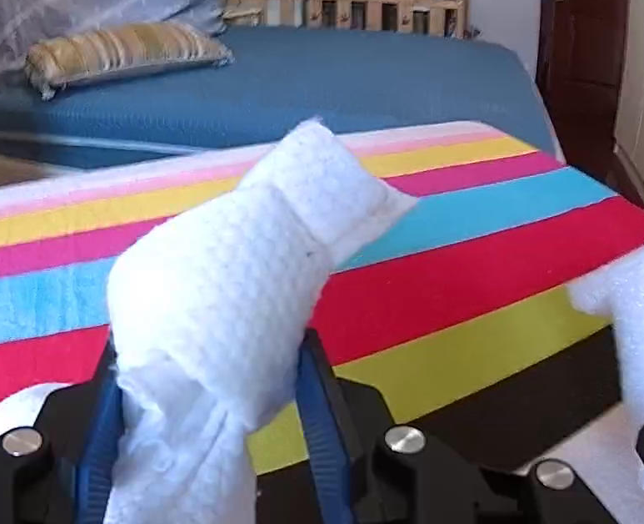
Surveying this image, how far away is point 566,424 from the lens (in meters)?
0.21

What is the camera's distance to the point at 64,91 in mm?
1182

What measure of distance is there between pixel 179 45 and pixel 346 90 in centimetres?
51.6

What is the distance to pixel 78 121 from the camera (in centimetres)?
111.7

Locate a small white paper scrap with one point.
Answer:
[1, 421]

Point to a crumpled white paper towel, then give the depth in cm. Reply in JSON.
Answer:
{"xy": [242, 271], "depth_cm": 10.5}

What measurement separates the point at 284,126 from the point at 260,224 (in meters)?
0.91

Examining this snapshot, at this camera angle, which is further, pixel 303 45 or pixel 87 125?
pixel 303 45

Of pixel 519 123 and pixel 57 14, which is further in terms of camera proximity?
pixel 57 14

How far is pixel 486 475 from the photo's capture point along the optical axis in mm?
81

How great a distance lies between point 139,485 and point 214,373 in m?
0.03

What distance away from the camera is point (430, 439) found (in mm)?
84

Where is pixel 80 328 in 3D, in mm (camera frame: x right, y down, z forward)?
(-122, 36, 242)

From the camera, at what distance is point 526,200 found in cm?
39.7

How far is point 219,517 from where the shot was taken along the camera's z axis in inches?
3.57

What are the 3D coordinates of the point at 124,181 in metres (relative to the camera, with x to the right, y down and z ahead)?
(-0.160, -0.065, 0.394)

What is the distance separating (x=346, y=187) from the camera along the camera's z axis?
123 millimetres

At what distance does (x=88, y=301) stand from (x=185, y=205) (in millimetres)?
125

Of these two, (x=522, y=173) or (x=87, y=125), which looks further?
(x=87, y=125)
